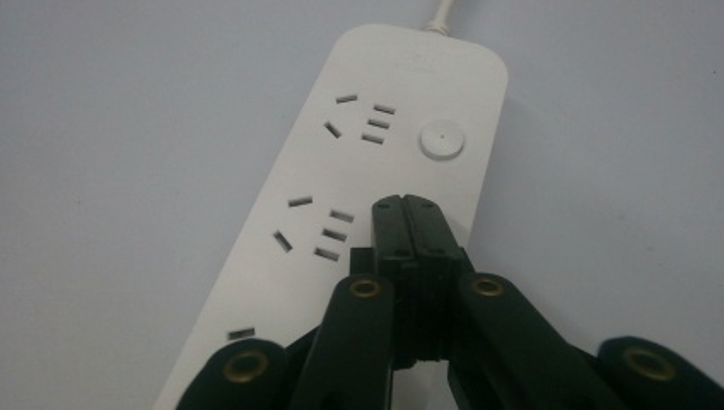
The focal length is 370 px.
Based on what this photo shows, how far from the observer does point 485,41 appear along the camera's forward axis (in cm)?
18.1

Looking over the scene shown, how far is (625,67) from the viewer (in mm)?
170

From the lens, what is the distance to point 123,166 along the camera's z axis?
16.4 centimetres

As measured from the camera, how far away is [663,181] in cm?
14.7

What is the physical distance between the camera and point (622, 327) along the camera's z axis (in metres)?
0.126

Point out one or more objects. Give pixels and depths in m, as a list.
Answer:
- round button [441,142]: 0.121 m

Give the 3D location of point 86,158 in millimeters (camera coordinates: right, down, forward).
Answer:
(-125, -21, 167)

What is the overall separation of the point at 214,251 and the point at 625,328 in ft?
0.497

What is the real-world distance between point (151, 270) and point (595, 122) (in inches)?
7.62

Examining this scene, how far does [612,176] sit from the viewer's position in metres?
0.149

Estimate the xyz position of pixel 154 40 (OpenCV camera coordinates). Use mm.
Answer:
(-110, -87, 195)

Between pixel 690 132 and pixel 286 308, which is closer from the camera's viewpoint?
pixel 286 308

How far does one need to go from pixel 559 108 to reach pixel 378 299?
14.2 centimetres

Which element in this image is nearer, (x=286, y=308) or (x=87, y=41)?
(x=286, y=308)

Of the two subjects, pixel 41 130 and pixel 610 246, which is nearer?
pixel 610 246

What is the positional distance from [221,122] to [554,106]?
0.493 ft

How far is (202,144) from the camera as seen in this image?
0.547 ft

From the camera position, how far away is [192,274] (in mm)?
143
